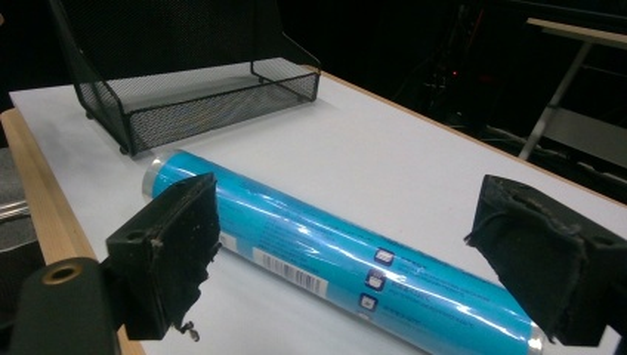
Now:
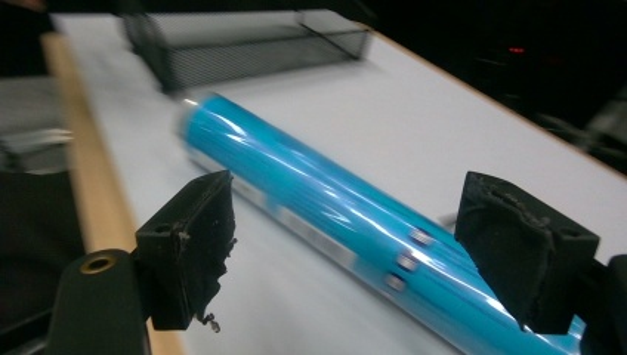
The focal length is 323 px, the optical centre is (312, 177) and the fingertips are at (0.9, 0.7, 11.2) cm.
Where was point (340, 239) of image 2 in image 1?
[311, 270]
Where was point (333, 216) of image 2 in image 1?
[303, 250]
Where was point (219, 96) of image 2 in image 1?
[182, 151]
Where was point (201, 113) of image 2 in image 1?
[165, 169]
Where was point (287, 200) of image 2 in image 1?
[259, 241]
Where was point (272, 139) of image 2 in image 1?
[239, 186]
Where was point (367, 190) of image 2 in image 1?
[332, 221]
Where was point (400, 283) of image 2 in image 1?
[371, 302]
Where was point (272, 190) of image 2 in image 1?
[244, 233]
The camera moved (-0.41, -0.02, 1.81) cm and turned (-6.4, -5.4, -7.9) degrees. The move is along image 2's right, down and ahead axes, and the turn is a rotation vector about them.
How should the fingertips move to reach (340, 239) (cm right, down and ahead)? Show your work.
Match in image 1: (311, 270)
Lens distortion: small
Without the rotation = (311, 270) rotated by (6.4, 5.4, 7.9) degrees = (331, 233)
Disparity in x = 331 - 340 = -9 px, too small to triangulate
Estimated depth: about 20.8 cm
Right of the camera = (x - centre x) * depth / focal length = (340 - 312) * 20.8 / 323 = 1.8 cm
Down from the camera = (y - centre y) * depth / focal length = (239 - 177) * 20.8 / 323 = 4.0 cm
Offset = (right, down, depth) - fingertips = (1.8, 4.0, 20.8) - (0.9, 0.7, 11.2) = (0.9, 3.3, 9.6) cm
Between the fingers? no
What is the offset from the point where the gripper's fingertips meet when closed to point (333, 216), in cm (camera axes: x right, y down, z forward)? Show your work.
Match in image 1: (303, 250)
Lens distortion: small
Without the rotation = (303, 250) rotated by (6.4, 5.4, 7.9) degrees = (326, 213)
Disparity in x = 326 - 333 = -7 px, too small to triangulate
Estimated depth: about 20.9 cm
Right of the camera = (x - centre x) * depth / focal length = (333 - 312) * 20.9 / 323 = 1.4 cm
Down from the camera = (y - centre y) * depth / focal length = (216 - 177) * 20.9 / 323 = 2.5 cm
Offset = (right, down, depth) - fingertips = (1.4, 2.5, 20.9) - (0.9, 0.7, 11.2) = (0.5, 1.8, 9.7) cm
Between the fingers? no
